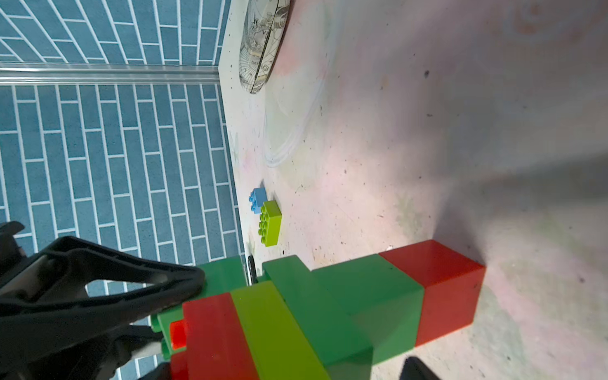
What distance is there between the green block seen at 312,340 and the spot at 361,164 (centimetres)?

14.9 cm

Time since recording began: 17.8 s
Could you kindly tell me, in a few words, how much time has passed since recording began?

17.8 seconds

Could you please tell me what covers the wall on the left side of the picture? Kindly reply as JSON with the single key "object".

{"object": "blue tiles"}

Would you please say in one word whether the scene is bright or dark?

Bright

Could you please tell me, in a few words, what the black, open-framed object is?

A gripper finger

